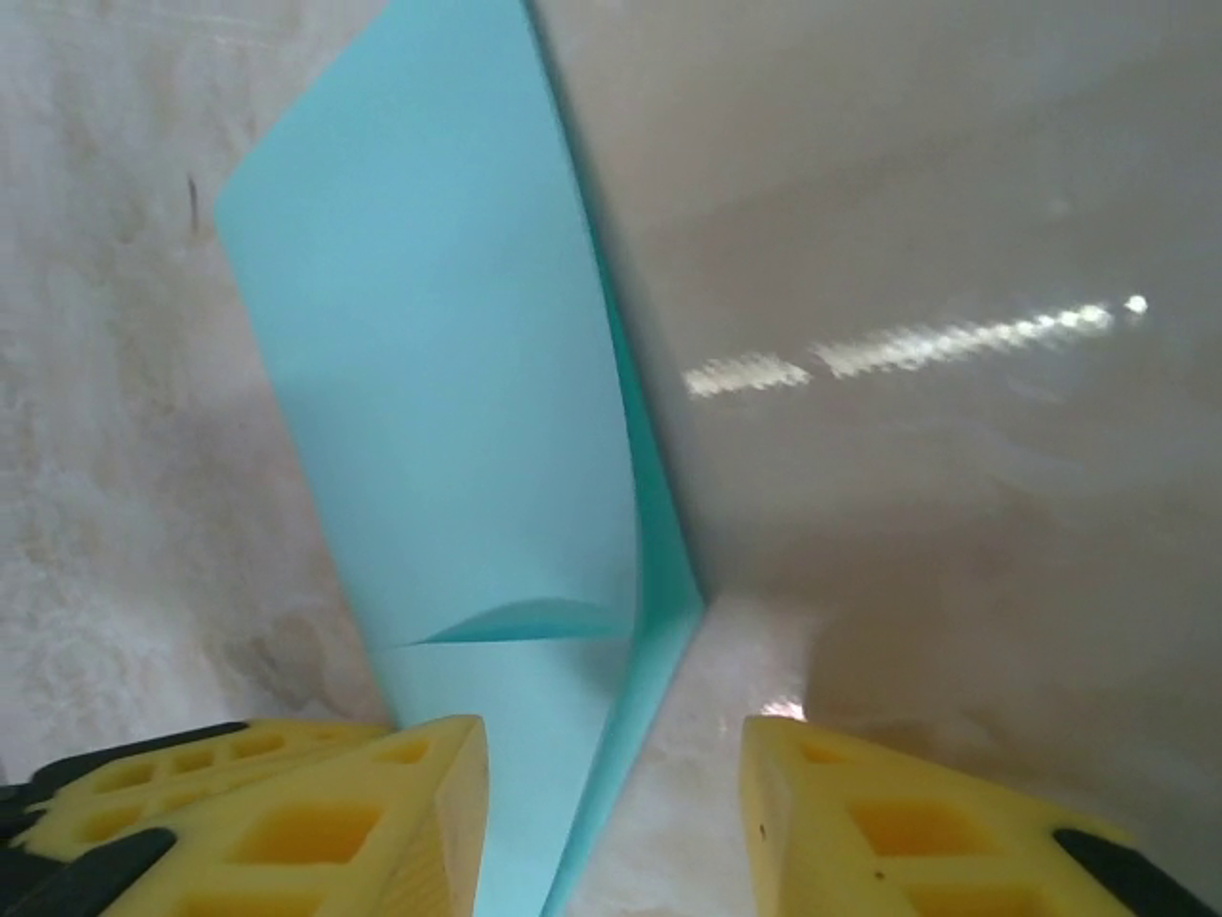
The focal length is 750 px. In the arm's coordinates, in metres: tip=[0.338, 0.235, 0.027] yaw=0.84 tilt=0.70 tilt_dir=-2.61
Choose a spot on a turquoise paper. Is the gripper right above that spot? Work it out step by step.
Turquoise paper: at (405, 230)
Spot straight below the gripper: (699, 685)
Gap right in the picture ≈ -0.056 m
Gap up in the picture ≈ 0.064 m
Picture right, in the arm's axes = (cos(yaw), sin(yaw)) = (cos(0.84), sin(0.84)) = (0.667, 0.745)
Picture up, in the arm's axes = (-sin(yaw), cos(yaw)) = (-0.745, 0.667)
Move = gap right * picture right + gap up * picture up = -0.056 * (0.667, 0.745) + 0.064 * (-0.745, 0.667) = (-0.085, 0.001) m
New position = tip + move = (0.338, 0.235) + (-0.085, 0.001) = (0.253, 0.236) m
Distance to move = sqrt((-0.085)^2 + 0.001^2) = 0.085 m
Lined up (within 0.02 m)? 0.085 >= 0.02, so no
